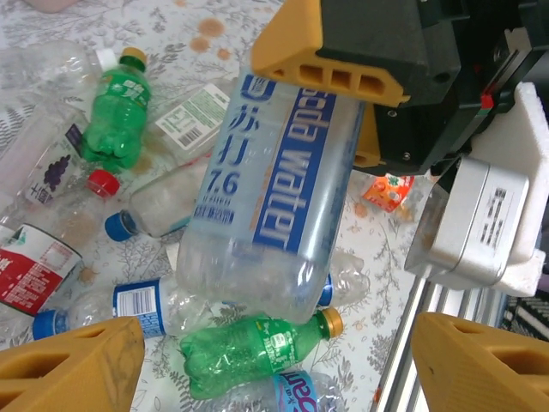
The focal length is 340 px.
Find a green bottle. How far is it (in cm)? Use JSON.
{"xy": [250, 349], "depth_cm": 31.2}
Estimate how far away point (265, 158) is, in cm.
12.9
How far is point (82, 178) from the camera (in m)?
0.398
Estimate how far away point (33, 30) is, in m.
0.460
